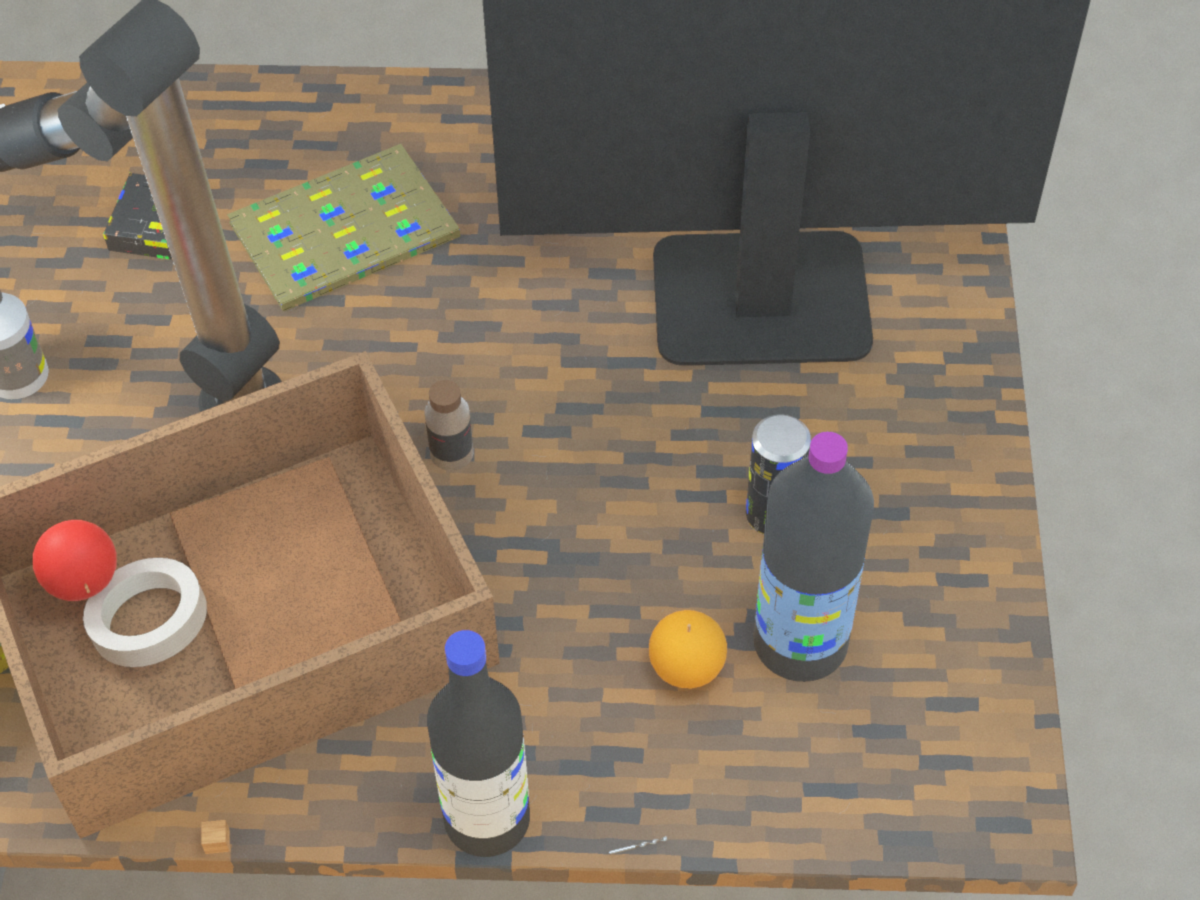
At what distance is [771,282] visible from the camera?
2.038 m

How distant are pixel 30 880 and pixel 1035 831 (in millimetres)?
1535

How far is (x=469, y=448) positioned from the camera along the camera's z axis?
1979 millimetres

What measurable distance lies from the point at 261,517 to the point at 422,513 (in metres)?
0.163

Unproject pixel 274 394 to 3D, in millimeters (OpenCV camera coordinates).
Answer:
(-304, -52, 1895)

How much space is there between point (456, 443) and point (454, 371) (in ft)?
0.420

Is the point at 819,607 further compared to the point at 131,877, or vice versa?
the point at 131,877

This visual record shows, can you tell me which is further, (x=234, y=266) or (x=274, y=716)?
(x=234, y=266)

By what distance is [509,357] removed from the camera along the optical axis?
2.068m

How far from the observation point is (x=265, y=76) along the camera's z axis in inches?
90.60

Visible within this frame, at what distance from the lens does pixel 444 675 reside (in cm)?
183.7

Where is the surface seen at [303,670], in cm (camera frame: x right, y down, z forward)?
(-25.2, 18.8, 172.8)

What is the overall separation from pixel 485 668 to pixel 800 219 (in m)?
0.631

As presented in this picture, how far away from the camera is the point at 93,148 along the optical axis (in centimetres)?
187.7

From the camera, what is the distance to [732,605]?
6.230 feet

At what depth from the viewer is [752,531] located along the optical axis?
1.946m

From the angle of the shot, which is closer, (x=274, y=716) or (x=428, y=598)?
(x=274, y=716)
